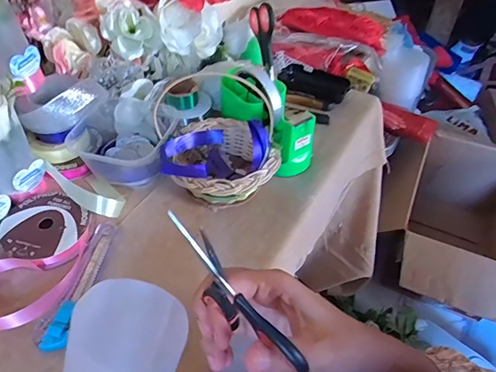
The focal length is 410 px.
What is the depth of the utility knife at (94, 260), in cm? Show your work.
Opposite edges: (104, 223), (43, 351)
Physical size parallel to the image plane ≈ 14.5 cm
Size in the image = sqrt((104 - 43)^2 + (351 - 223)^2) = 142 px
Depth = focal length * physical size / size in the image = 410 * 14.5 / 142 = 41.9 cm
